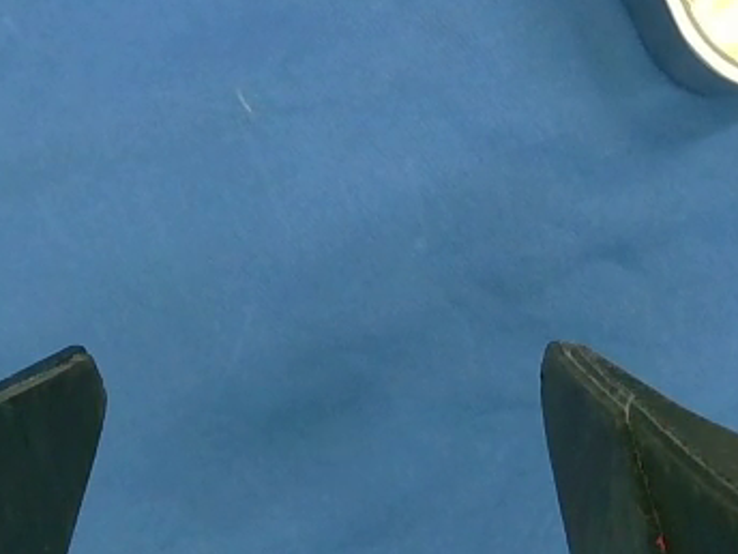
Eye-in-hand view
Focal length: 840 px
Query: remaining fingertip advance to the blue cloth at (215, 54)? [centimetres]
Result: 12.8cm
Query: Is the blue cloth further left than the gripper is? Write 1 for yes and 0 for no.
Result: 1
